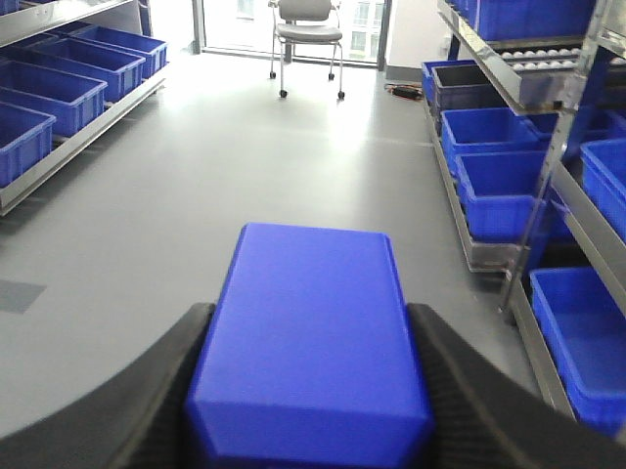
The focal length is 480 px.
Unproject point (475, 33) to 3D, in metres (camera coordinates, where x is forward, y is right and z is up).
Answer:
(1.814, 0.609, 0.690)

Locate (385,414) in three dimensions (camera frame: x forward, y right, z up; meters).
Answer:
(0.084, 0.013, -0.034)

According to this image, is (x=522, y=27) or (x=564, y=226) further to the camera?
(x=522, y=27)

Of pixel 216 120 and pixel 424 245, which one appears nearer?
pixel 424 245

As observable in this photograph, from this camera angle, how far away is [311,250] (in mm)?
129

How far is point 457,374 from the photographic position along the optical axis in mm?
85

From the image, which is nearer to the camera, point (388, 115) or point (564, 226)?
point (564, 226)

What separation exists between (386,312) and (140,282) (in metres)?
1.679

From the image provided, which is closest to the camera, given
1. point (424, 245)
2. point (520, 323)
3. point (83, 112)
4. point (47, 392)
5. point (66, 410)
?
point (66, 410)

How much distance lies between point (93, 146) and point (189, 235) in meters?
1.073

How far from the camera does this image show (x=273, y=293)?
11.3cm

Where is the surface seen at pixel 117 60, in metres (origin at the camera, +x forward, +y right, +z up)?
(2.719, -1.085, 0.886)

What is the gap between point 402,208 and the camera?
220.4cm

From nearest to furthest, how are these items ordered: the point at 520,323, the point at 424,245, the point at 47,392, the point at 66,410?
the point at 66,410 → the point at 47,392 → the point at 520,323 → the point at 424,245

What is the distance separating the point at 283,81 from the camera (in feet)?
11.568

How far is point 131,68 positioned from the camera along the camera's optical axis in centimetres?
260.6

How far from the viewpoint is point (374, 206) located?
2.210 metres

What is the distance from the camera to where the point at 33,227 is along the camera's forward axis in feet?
6.294

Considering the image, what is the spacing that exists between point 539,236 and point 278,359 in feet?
4.864

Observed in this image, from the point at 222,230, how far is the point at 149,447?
1937mm

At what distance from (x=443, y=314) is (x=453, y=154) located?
662 mm

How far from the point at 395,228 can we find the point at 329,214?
0.970ft

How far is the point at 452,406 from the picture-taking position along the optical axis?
8.1cm
